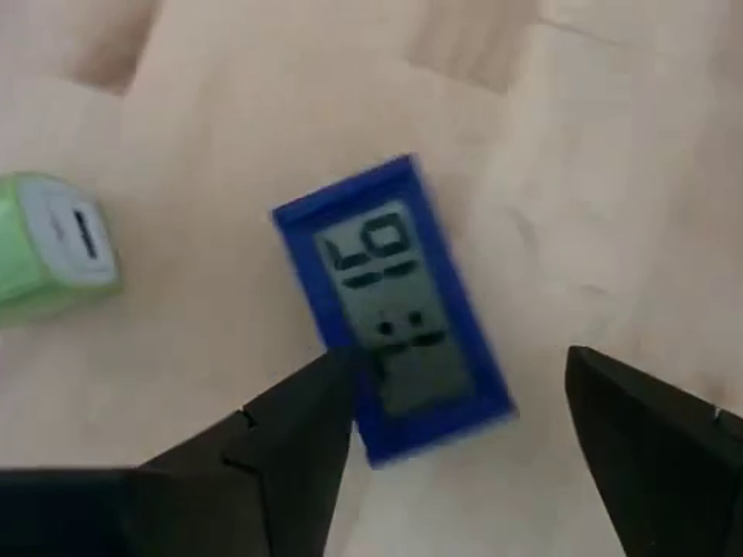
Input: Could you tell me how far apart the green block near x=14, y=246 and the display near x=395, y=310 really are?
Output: The segment joining the green block and the display has a length of 8.2 cm.
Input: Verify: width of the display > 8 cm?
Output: No
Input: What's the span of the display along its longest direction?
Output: A ruler laid along the display would read about 6.3 cm.
